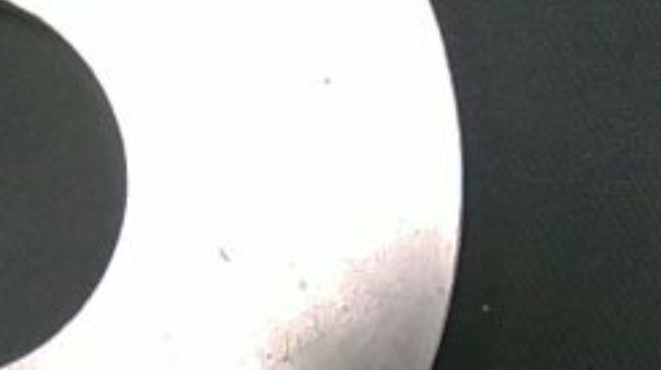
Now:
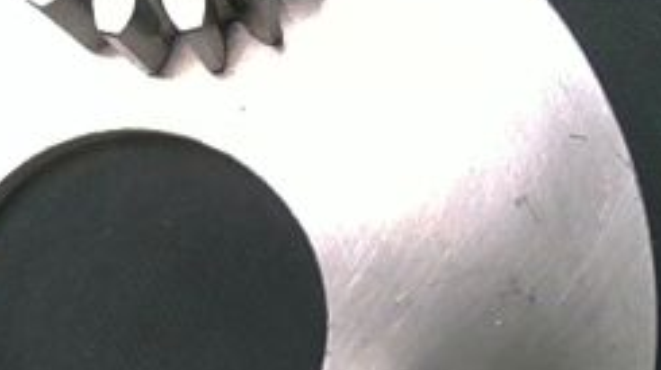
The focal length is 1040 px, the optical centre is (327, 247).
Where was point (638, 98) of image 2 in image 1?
out of view
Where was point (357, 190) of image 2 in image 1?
[164, 59]
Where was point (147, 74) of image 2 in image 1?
out of view
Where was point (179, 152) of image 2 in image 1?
out of view
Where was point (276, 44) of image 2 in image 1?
out of view
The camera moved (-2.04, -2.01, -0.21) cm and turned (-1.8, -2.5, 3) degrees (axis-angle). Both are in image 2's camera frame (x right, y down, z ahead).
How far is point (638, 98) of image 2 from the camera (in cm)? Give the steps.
In image 1: out of view, so can't triangulate
Estimated depth ≈ 14.4 cm
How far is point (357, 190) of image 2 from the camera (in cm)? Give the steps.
In image 1: (164, 59)
Lens distortion: small
Without the rotation = (164, 59) rotated by (1.8, 2.5, -3) degrees = (199, 34)
Parallax in x = 199 − 357 = -158 px
Pixels from centre = 199 − 327 = -128 px
Depth = (focal length × move right − pixels from centre × move ahead) / parallax = (1040 × (-2.04) − (-128) × (-0.21)) / (-158) = (-2121.6 − 26.88) / (-158) = -2148.48 / (-158) = 13.6 cm
